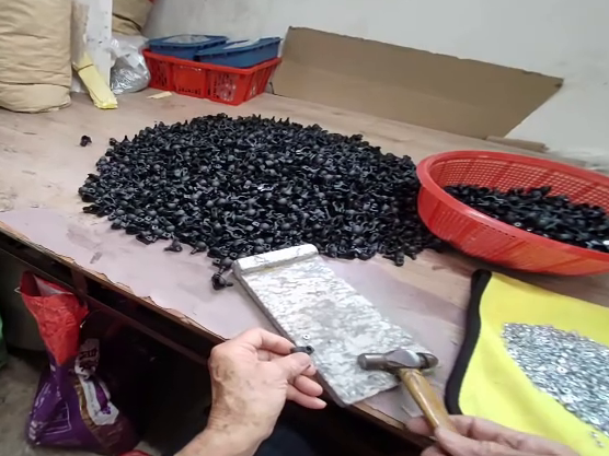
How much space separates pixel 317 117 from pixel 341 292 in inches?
28.28

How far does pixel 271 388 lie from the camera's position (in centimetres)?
24.3

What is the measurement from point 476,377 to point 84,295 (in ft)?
1.52

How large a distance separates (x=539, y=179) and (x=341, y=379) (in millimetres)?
563

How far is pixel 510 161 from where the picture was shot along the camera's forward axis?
700mm

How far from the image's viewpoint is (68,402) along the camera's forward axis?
57.9cm

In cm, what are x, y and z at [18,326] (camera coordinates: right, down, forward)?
(-68.9, 32.1, 65.5)

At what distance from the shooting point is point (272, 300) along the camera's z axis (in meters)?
0.37

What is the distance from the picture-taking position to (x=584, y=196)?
701 millimetres

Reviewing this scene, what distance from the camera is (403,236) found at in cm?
56.0

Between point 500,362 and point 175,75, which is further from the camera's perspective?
point 175,75

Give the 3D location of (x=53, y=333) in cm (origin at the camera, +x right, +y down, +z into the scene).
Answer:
(-37.6, 21.6, 42.6)

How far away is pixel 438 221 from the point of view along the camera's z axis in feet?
1.80

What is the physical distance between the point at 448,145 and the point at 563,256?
59.8 centimetres

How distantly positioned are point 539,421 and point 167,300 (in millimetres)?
346

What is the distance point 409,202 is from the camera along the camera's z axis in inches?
24.46

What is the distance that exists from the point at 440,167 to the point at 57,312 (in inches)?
25.66

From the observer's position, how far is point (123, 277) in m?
0.34

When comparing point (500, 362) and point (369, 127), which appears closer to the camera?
point (500, 362)

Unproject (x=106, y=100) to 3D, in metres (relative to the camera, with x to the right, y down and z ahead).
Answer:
(-0.457, -0.408, 0.764)
